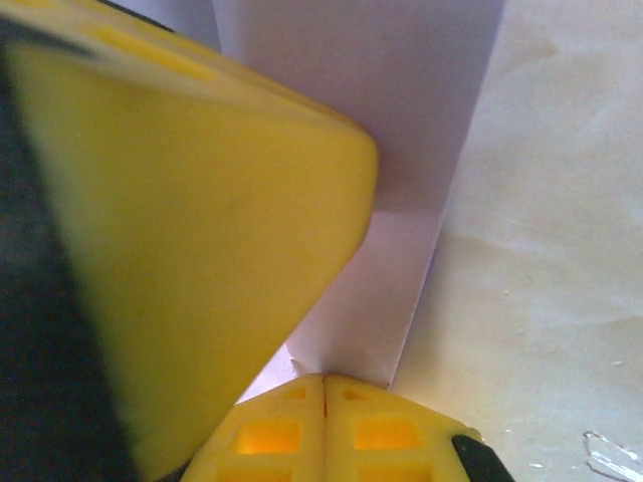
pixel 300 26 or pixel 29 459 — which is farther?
pixel 300 26

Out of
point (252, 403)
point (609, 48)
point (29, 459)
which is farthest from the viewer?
point (252, 403)

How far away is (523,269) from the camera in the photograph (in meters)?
0.064

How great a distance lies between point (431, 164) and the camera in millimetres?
65

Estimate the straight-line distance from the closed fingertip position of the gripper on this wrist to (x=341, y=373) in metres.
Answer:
0.008

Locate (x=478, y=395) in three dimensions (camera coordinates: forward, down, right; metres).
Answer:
(0.075, 0.028, 0.030)

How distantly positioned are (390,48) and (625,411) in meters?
0.069

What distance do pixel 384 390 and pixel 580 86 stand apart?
0.203ft

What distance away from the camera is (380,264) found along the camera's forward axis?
0.076 metres

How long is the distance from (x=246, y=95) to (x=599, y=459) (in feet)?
0.265

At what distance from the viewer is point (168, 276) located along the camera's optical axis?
0.027 meters

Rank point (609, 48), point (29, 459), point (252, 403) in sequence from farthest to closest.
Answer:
point (252, 403) > point (609, 48) > point (29, 459)

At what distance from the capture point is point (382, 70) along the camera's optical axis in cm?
6.4

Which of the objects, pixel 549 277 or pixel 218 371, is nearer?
pixel 218 371

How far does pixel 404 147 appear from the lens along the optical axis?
0.066m

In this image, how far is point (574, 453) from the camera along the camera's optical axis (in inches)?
2.71

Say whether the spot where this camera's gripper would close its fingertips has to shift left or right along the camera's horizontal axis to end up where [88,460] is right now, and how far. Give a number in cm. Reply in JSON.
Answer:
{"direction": "left", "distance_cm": 1.9}

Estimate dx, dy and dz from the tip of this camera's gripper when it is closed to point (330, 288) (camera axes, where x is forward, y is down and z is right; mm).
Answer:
(-10, -26, 1)

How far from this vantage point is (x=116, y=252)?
2.4cm

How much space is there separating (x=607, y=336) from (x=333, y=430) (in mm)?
46

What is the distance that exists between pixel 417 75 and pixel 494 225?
27 mm

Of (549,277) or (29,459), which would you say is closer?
(29,459)

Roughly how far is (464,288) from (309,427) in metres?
0.036

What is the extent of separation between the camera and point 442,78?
0.198ft

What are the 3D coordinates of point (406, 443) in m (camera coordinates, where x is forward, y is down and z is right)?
(0.070, 0.035, 0.015)

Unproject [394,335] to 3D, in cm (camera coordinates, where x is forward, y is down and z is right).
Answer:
(8.0, 1.8, 1.5)
